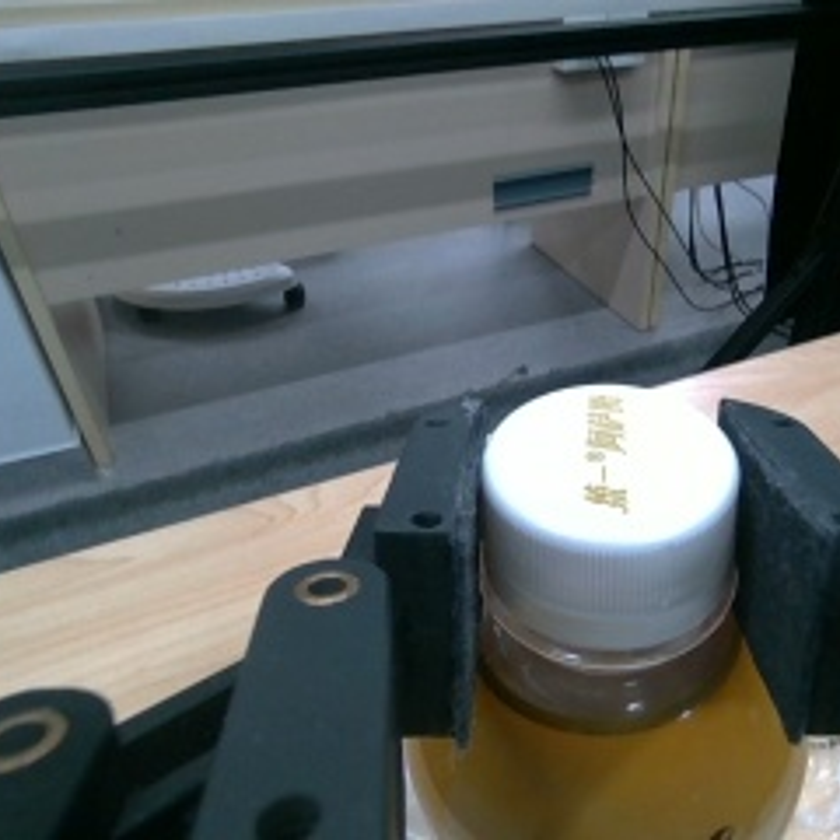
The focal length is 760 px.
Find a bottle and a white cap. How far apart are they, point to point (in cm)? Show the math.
Bottle: at (628, 743), depth ~ 8.7 cm
White cap: at (610, 463), depth ~ 9.1 cm
Difference across the image ~ 3.2 cm
Depth difference = 9.1 - 8.7 = 0.4 cm
Distance = sqrt(difference across the image**2 + depth difference**2) = sqrt(3.2**2 + 0.4**2) = 3.2 cm
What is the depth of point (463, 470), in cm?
8.7
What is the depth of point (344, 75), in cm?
90.3
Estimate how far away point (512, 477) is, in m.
0.089
